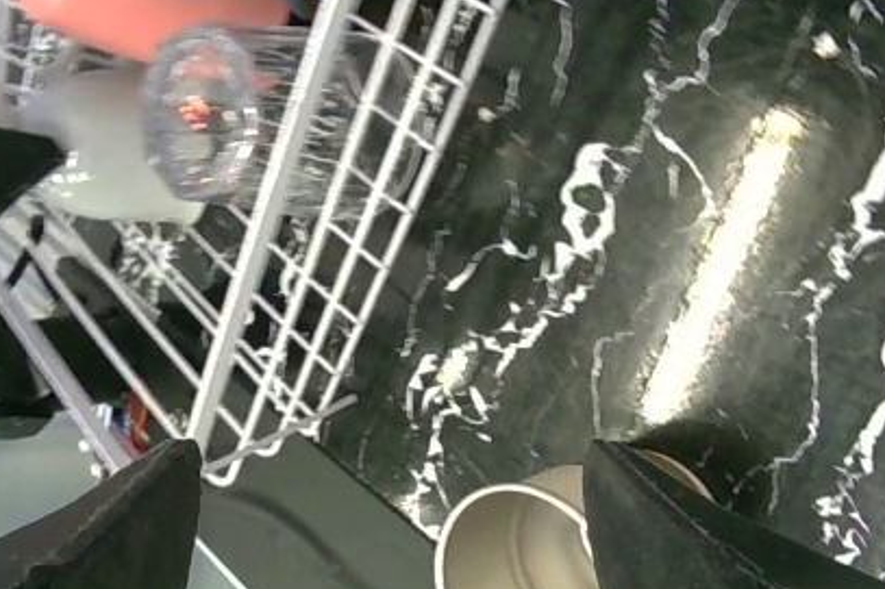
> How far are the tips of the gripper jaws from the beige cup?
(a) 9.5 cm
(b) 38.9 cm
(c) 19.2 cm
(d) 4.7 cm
c
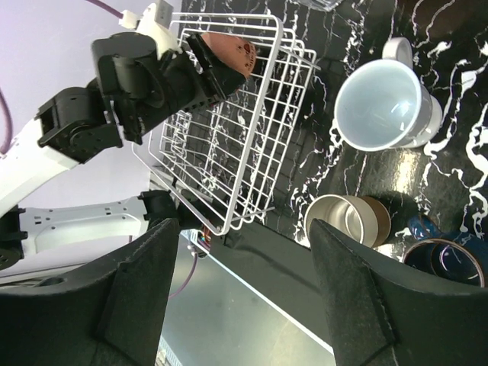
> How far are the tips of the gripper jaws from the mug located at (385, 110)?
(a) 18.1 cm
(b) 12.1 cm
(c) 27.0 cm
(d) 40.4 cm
c
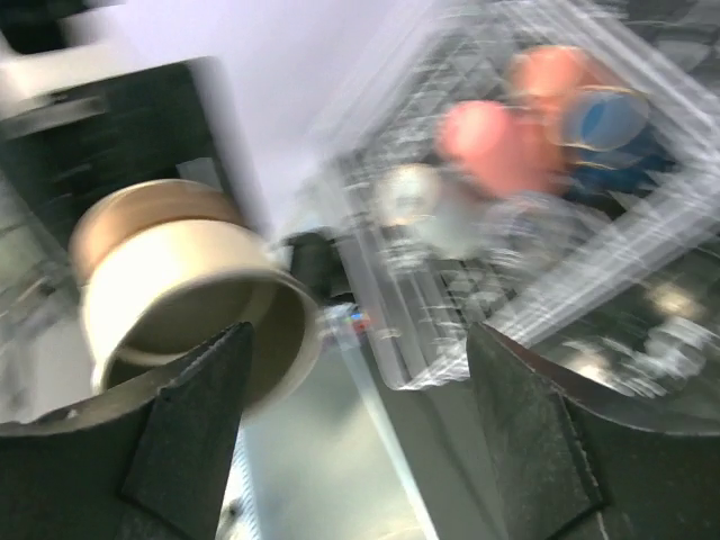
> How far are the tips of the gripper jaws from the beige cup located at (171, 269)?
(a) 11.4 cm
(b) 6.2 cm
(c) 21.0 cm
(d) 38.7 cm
b
